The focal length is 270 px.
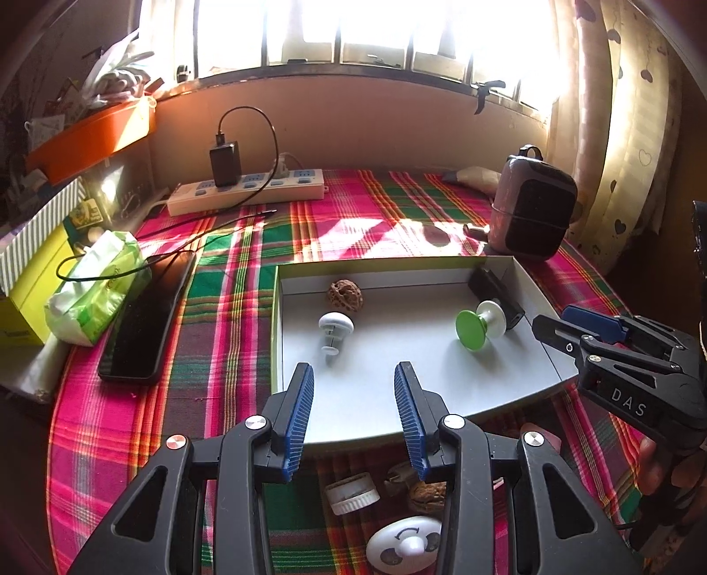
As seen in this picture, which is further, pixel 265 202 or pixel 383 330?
pixel 265 202

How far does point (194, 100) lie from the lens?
1.122ft

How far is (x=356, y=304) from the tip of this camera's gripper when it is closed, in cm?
8.8

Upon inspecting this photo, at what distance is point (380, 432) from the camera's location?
0.162 m

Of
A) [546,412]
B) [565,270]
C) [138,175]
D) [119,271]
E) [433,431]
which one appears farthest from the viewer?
[138,175]

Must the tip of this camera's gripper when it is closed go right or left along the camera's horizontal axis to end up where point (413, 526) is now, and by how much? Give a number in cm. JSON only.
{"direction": "right", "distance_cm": 3.1}

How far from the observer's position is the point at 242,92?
1.183 feet

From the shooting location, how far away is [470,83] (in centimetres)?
39.4

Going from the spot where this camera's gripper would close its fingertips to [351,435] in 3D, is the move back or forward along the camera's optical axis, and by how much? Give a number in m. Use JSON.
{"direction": "forward", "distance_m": 0.028}

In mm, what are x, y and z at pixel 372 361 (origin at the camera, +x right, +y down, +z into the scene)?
(14, 44, 199)

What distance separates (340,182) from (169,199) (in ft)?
0.949

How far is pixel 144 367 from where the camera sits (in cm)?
16.4

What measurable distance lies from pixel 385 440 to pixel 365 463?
2.8cm

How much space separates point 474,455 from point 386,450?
0.106m

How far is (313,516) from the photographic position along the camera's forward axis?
12.1 centimetres

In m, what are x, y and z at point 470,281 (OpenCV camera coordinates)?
(0.117, -0.019, 0.256)

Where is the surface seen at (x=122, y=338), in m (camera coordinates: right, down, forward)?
(-0.208, 0.033, 0.179)

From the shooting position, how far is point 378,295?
0.245 meters

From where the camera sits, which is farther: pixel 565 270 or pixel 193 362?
pixel 565 270

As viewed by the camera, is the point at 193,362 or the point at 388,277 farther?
the point at 388,277

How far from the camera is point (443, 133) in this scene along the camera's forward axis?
0.466 metres

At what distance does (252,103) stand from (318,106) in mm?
125

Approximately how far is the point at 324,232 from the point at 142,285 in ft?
0.717

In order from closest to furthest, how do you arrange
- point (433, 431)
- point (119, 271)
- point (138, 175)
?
1. point (433, 431)
2. point (119, 271)
3. point (138, 175)

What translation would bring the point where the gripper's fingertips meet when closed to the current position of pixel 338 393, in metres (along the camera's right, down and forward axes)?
(-0.010, 0.028, 0.049)

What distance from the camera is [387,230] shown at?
1.079ft

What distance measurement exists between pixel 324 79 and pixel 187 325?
1.525 ft
